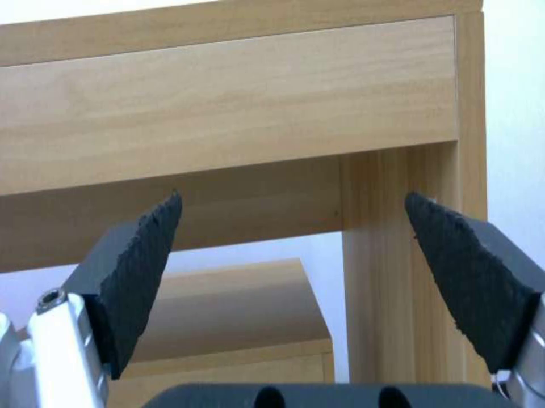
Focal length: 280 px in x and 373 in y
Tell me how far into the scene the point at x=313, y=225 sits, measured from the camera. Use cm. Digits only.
66.1
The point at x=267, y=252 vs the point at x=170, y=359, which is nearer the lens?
point at x=170, y=359
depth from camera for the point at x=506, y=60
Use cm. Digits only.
89.6
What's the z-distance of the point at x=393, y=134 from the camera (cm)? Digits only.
23.7
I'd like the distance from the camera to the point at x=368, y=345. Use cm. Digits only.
48.4
